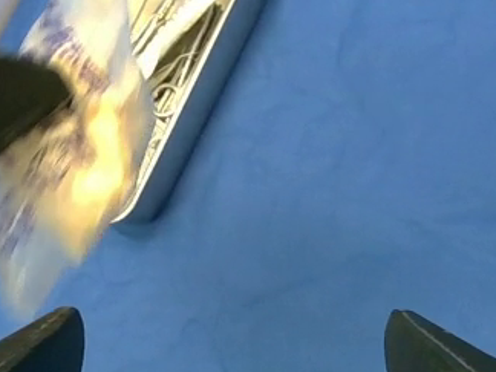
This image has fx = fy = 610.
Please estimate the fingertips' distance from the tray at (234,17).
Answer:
Distance is 34 centimeters.
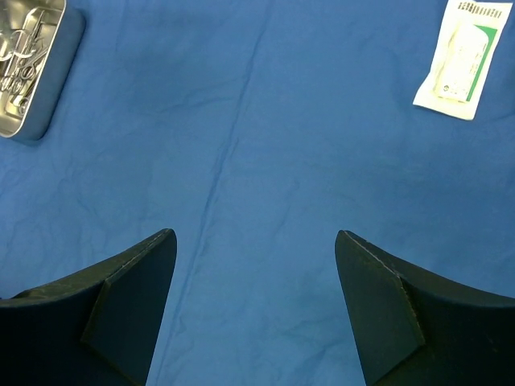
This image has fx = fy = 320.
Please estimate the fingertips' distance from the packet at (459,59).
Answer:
Distance is 32 centimeters.
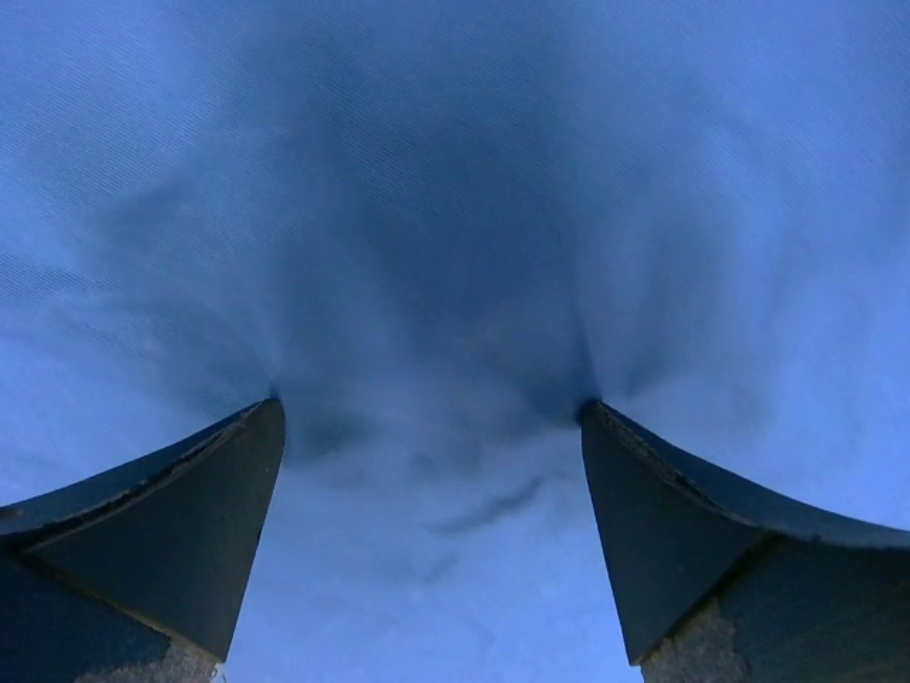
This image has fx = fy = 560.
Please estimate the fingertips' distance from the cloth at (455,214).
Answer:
Distance is 5 centimeters.
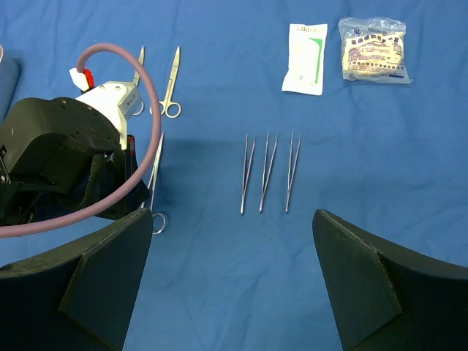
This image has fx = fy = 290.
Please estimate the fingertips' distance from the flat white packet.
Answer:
Distance is 38 centimeters.
